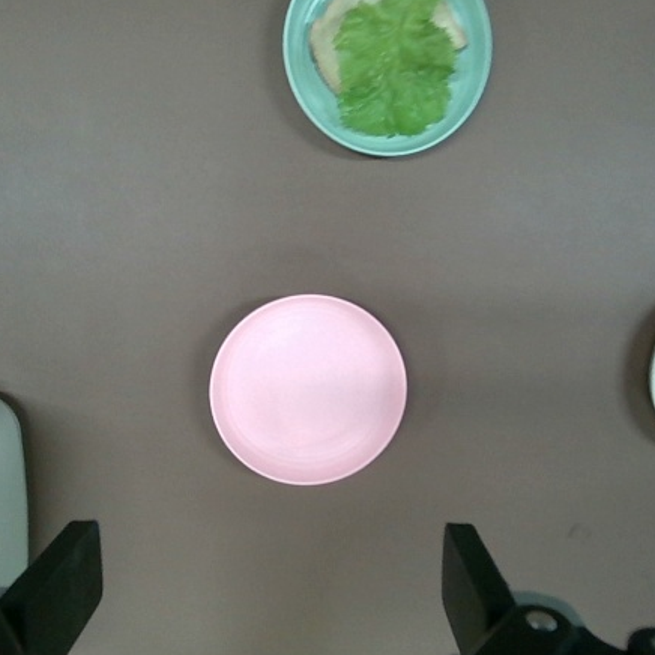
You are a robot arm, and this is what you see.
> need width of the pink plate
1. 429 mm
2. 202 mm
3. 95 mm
2
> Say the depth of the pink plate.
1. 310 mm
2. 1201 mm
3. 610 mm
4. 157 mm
3
